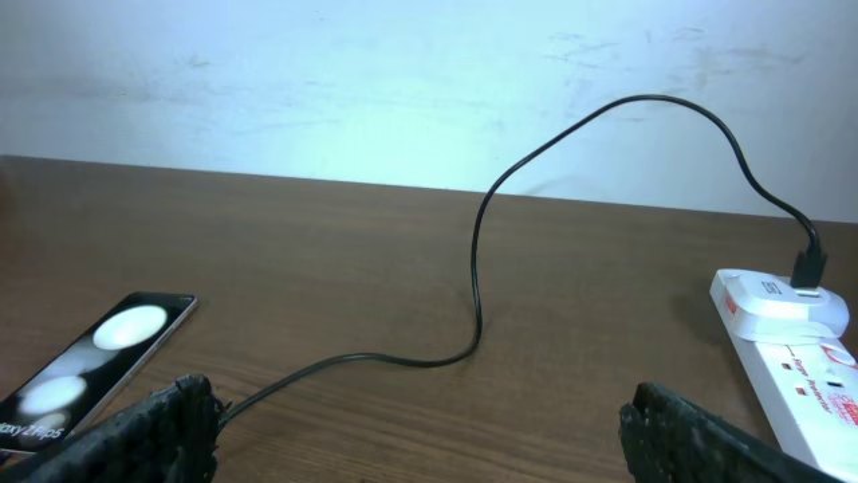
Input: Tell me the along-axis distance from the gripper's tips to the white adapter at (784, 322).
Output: approximately 18.1cm
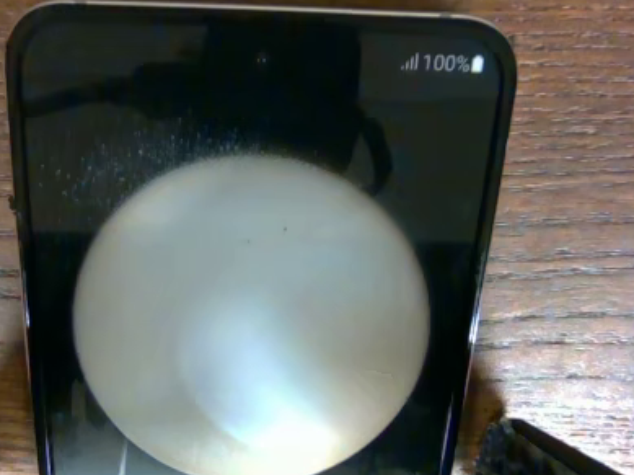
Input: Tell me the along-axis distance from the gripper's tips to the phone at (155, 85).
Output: approximately 0.7cm
